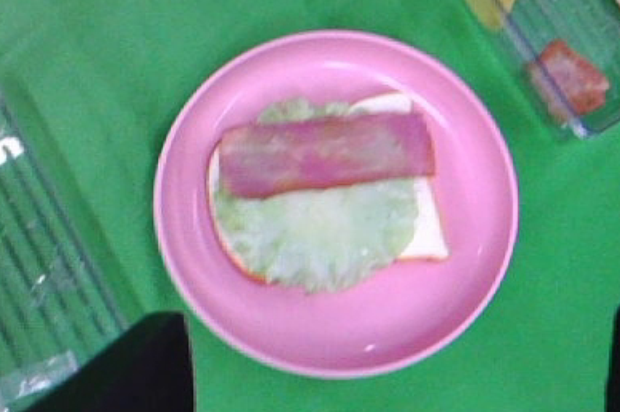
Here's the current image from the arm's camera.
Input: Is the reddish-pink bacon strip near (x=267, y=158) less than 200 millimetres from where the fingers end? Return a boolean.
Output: False
